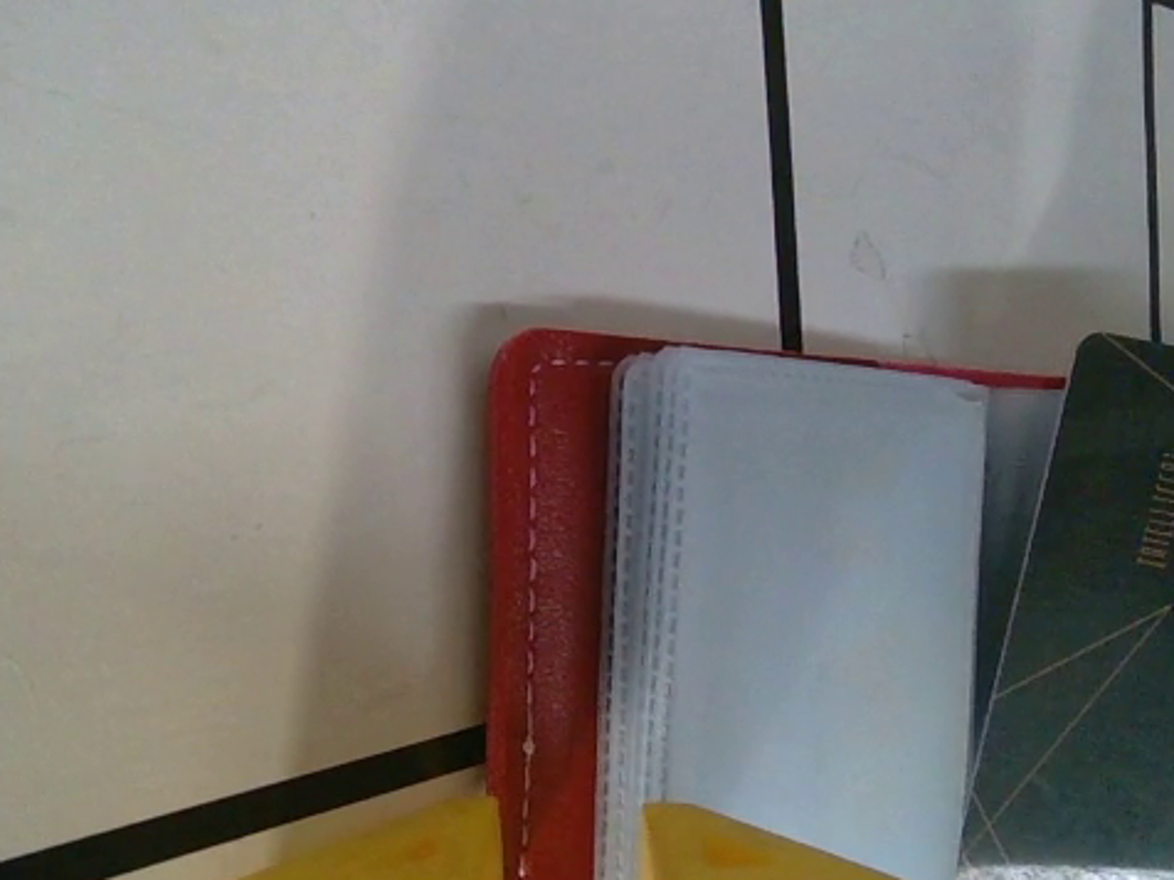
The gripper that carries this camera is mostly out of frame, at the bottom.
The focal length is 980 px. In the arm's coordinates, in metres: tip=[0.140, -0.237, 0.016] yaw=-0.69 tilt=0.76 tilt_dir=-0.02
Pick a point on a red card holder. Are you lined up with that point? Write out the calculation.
Red card holder: at (548, 375)
Spot straight below the gripper: (567, 849)
Offset right in the picture ≈ -0.002 m
Offset up in the picture ≈ 0.045 m
Picture right, in the arm's axes = (cos(yaw), sin(yaw)) = (cos(-0.69), sin(-0.69)) = (0.771, -0.637)
Picture up, in the arm's axes = (-sin(yaw), cos(yaw)) = (0.637, 0.771)
Move = offset right × picture right + offset up × picture up = -0.002 × (0.771, -0.637) + 0.045 × (0.637, 0.771) = (0.027, 0.036) m
New position = tip + move = (0.140, -0.237) + (0.027, 0.036) = (0.167, -0.201) m
Length of the move = √(0.027² + 0.036²) = 0.045 m
Lined up (within 0.02 m)? 0.045 ≥ 0.02, so no
